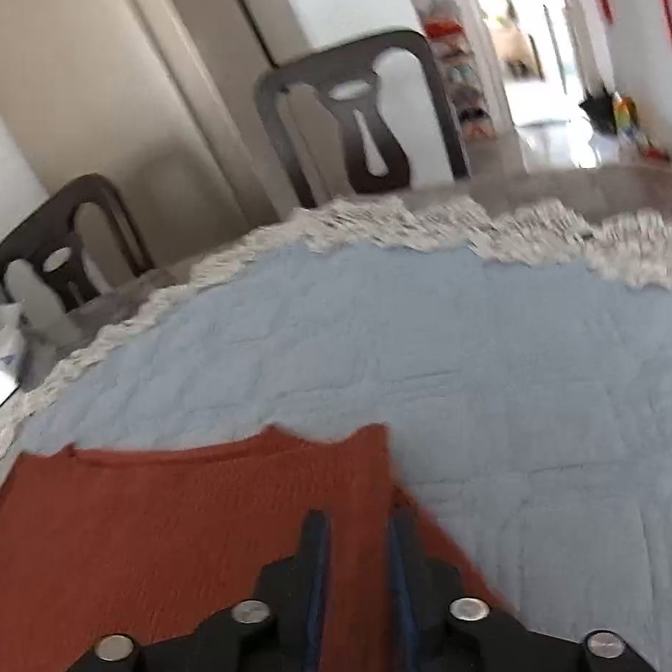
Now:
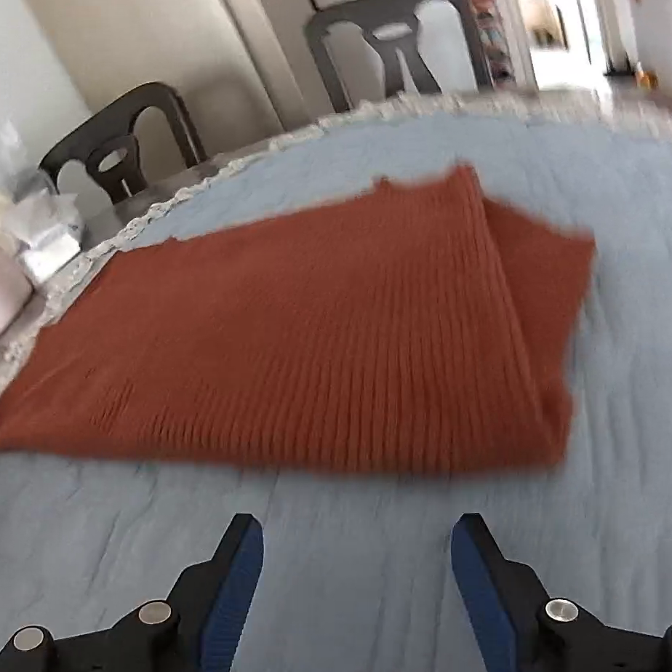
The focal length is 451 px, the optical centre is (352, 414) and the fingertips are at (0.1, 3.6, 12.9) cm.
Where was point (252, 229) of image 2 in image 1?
[137, 462]
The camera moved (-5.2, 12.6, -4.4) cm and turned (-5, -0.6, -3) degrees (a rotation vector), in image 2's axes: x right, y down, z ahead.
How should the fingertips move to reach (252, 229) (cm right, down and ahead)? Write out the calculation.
Match in image 1: (137, 462)
Lens distortion: too large to triangulate
Depth ≈ 27.6 cm
Right of the camera ≈ -6.6 cm
Down from the camera ≈ -12.3 cm
Offset = (right, down, depth) − fingertips = (-6.6, -12.3, 27.6) − (0.1, 3.6, 12.9) = (-6.7, -15.9, 14.7) cm
Between the fingers? no
